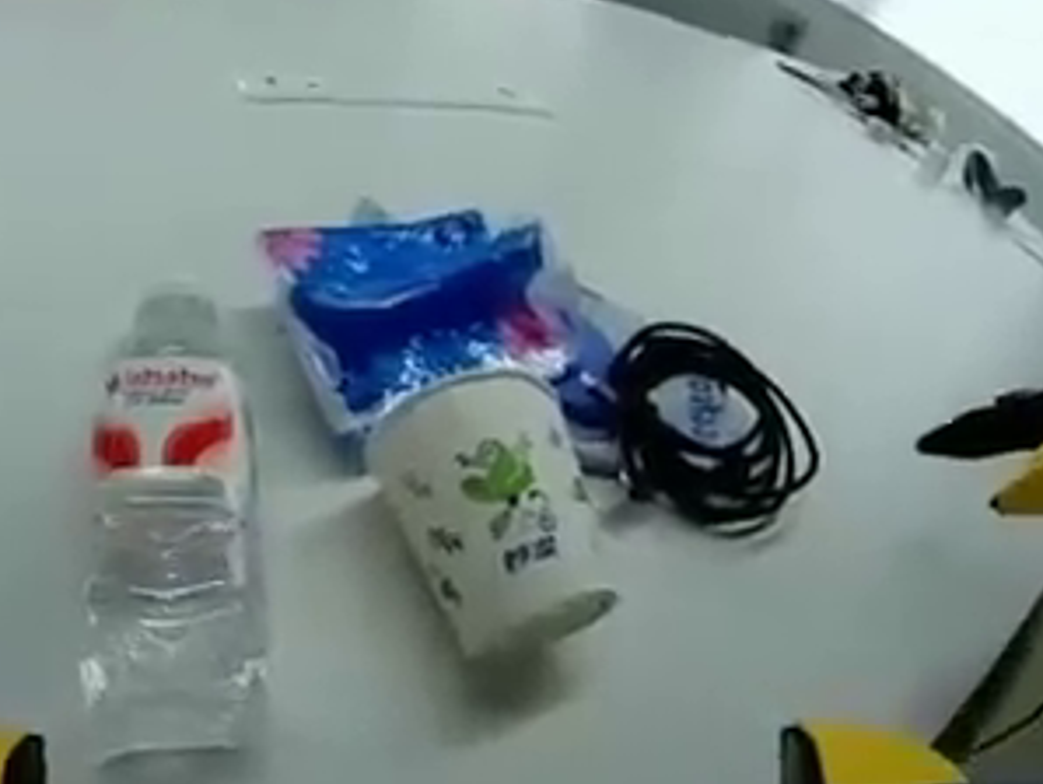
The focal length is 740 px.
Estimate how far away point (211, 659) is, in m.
0.191
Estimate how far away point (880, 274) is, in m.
0.607
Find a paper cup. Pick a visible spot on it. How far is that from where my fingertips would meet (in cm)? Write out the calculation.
Where the fingertips would meet: pixel (400, 702), depth ≈ 12.4 cm
Paper cup: pixel (474, 467), depth ≈ 22.8 cm
Forward = object depth − fingertip depth = 22.8 − 12.4 = 10.4 cm
Right of the fingertips ≈ 2.1 cm
Down from the fingertips ≈ -3.5 cm
Total distance = √(forward² + right² + down²) = √(10.4² + 2.1² + (-3.5)²) = 11.2 cm
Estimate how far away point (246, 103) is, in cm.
50.3
